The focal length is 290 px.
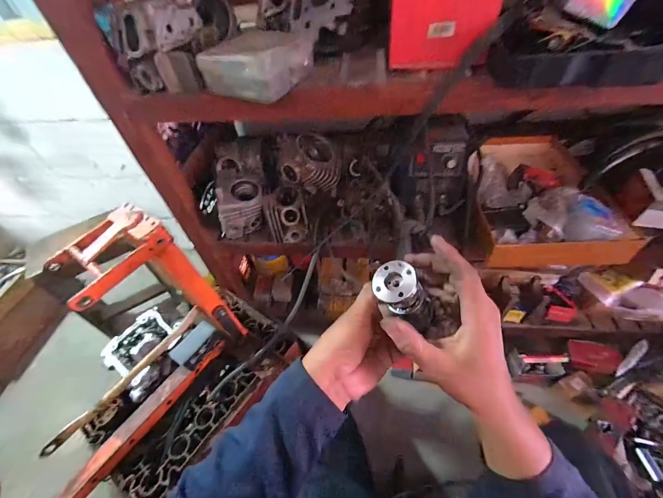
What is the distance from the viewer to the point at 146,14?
15.90 inches

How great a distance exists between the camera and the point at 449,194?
26.20 inches

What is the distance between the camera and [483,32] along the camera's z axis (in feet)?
1.263

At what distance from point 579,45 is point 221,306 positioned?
689mm

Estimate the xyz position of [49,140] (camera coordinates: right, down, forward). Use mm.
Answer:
(-1185, -456, 1232)

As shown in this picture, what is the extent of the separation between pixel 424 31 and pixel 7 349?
163.5 centimetres

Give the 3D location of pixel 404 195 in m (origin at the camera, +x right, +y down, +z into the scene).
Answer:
(0.171, -0.124, 0.687)

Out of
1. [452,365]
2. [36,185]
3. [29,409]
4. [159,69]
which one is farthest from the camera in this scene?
[36,185]

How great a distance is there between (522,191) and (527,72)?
0.319m

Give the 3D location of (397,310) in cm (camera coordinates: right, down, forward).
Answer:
(6.7, 6.2, 29.8)

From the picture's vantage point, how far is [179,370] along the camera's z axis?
2.224ft

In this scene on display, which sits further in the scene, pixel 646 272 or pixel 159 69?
pixel 646 272

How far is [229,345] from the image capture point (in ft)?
2.393

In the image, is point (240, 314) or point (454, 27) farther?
point (240, 314)

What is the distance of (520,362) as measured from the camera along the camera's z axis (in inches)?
34.15

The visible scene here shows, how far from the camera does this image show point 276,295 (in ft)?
3.313

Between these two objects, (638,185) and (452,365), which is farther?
(638,185)

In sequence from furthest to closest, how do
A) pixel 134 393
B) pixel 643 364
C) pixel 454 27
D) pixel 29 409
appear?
pixel 29 409, pixel 643 364, pixel 134 393, pixel 454 27

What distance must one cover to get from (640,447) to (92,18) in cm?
143.6

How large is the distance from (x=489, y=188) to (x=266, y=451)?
2.119 ft

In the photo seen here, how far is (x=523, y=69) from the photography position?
391mm

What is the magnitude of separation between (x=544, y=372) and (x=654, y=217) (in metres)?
0.533

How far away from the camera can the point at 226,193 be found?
2.154ft
